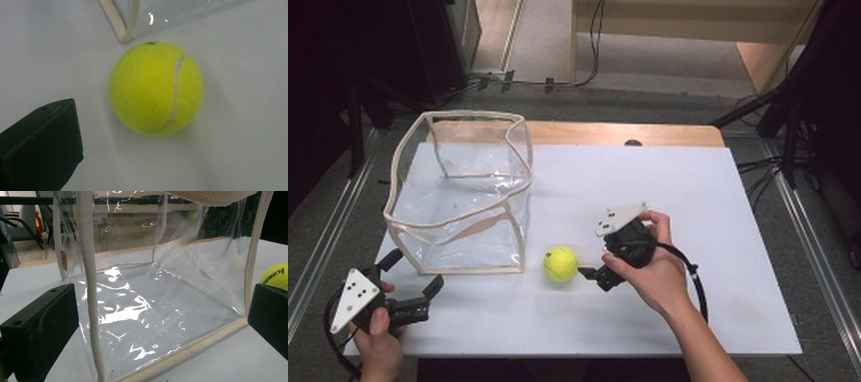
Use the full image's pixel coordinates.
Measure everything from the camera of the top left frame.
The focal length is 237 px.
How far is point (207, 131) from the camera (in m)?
0.194
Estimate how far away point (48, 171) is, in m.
0.070
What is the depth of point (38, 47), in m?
0.222
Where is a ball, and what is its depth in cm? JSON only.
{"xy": [157, 87], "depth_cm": 14.0}
